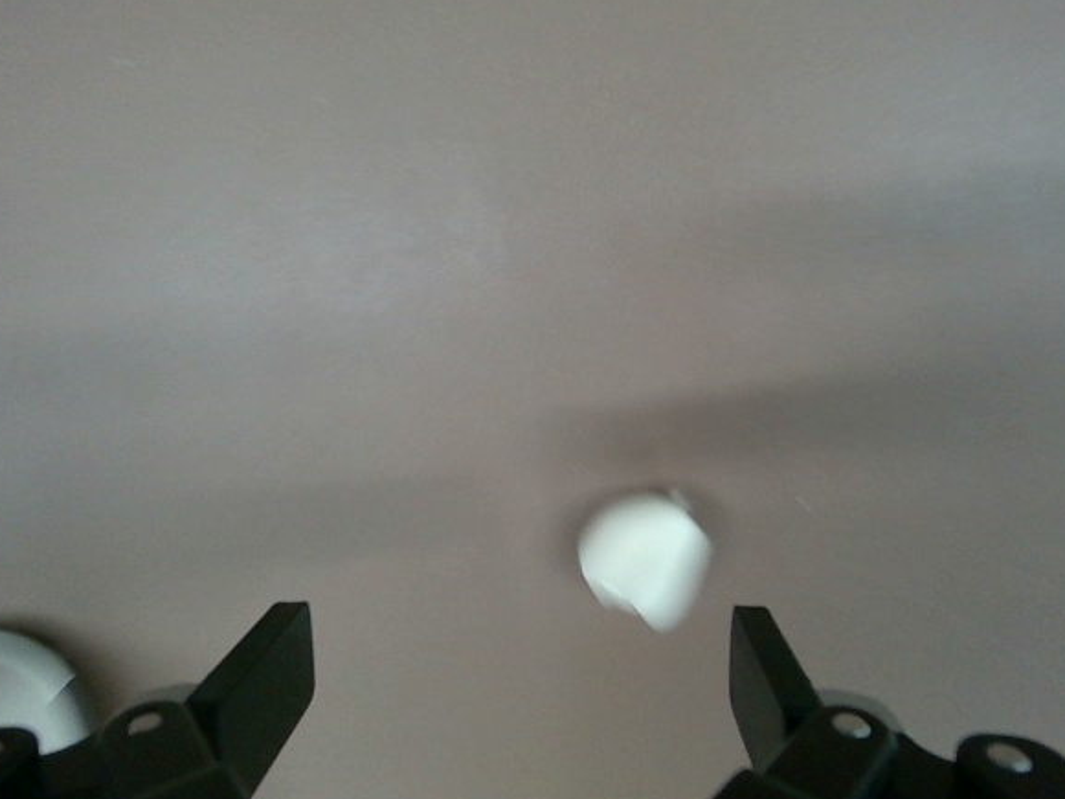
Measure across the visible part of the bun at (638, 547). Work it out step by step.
Actual span ~ 6.2 cm
Endpoints: (585, 521), (704, 579)
Span in the image = sqrt((704 - 585)**2 + (579 - 521)**2) = 132 px
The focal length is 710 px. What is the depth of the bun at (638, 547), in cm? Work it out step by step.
Depth = focal length * actual span / span in the image = 710 * 6.2 / 132 = 33.3 cm
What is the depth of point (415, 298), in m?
0.32
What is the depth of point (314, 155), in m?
0.31
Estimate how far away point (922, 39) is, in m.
0.28
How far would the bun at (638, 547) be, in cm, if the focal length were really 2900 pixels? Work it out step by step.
Depth = focal length * actual span / span in the image = 2900 * 6.2 / 132 = 136.2 cm
